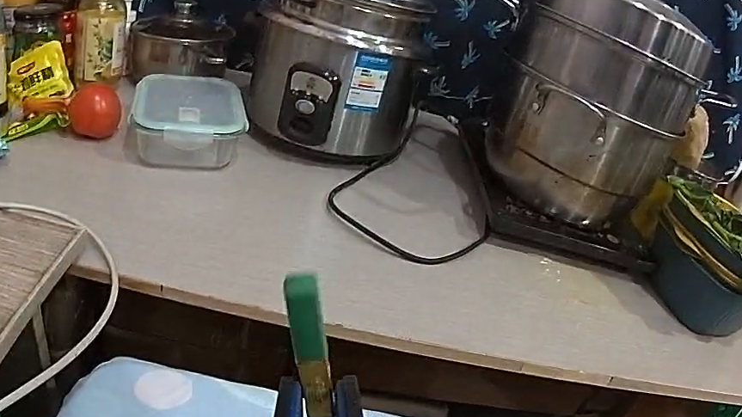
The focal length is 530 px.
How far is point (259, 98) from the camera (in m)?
0.712
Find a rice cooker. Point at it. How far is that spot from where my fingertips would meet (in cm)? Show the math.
Where the fingertips would meet: pixel (316, 390), depth ≈ 13.1 cm
Rice cooker: pixel (341, 58), depth ≈ 63.9 cm
Ahead = object depth - fingertip depth = 63.9 - 13.1 = 50.8 cm
Right of the fingertips ≈ 3.2 cm
Down from the fingertips ≈ -28.1 cm
Total distance = sqrt(ahead^2 + right^2 + down^2) = sqrt(50.8^2 + 3.2^2 + (-28.1)^2) = 58.1 cm
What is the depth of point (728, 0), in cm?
70.4
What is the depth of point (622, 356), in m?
0.531
